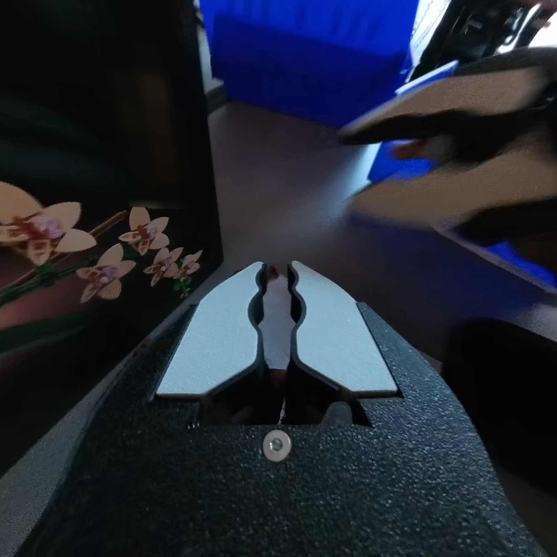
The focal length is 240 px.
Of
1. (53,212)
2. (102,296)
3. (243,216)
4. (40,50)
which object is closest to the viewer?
(40,50)

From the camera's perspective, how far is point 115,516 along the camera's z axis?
0.041 m

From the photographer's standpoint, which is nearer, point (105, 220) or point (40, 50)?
point (40, 50)

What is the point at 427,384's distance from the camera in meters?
0.065

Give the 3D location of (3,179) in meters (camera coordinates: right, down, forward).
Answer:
(-0.085, -0.031, 0.074)

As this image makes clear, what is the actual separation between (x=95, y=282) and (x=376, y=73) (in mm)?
426

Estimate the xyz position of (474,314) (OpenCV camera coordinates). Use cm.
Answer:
(20.6, 3.8, 25.2)

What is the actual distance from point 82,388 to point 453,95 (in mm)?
285

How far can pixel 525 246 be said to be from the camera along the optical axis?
0.614 feet

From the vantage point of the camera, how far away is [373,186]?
12.3cm

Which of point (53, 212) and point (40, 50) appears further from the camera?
point (53, 212)

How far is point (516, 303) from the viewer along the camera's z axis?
0.873 ft

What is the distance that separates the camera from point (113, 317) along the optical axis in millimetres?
150

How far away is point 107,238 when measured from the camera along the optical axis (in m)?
0.115

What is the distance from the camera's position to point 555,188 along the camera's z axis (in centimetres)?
10.3

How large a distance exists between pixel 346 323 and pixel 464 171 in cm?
9.4

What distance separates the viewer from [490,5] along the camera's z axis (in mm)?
1023

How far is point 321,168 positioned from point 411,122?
0.774 feet

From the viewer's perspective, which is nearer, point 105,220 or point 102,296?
point 105,220

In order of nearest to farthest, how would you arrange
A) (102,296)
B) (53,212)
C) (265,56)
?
(53,212) < (102,296) < (265,56)

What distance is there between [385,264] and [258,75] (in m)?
0.347

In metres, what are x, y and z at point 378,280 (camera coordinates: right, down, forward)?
(0.109, 0.002, 0.260)
